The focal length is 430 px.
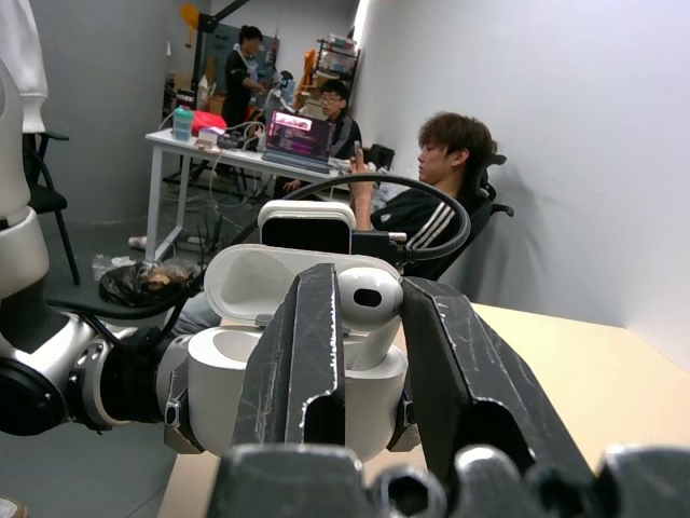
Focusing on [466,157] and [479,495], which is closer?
[479,495]

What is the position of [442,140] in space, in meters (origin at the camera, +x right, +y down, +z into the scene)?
(0.310, -0.352, 1.279)

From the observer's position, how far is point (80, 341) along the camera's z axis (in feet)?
0.913

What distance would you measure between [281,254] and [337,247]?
0.037 metres

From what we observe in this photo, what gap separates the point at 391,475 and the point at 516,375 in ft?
0.088

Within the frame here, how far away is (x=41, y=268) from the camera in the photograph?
0.266 metres

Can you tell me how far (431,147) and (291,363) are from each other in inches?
51.96

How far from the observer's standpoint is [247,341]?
14.7cm

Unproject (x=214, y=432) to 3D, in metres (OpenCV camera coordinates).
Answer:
(-0.039, 0.055, 0.133)

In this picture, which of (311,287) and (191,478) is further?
(191,478)

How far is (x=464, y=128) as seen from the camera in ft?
4.147

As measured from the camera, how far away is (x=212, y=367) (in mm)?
128

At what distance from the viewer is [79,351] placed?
0.899 ft

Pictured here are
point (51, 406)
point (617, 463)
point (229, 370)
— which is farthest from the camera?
point (51, 406)

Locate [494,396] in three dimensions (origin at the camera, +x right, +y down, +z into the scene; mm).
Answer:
(22, 20, 60)

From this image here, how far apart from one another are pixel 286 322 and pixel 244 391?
0.015 metres

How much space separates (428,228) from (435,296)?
1.173m

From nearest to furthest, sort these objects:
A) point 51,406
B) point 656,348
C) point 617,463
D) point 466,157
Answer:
point 617,463 → point 51,406 → point 656,348 → point 466,157

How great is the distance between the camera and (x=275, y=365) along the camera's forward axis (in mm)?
65

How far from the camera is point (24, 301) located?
25.5cm

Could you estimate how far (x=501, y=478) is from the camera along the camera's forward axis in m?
0.048

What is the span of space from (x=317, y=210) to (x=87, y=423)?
224 millimetres

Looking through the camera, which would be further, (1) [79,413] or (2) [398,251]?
(1) [79,413]
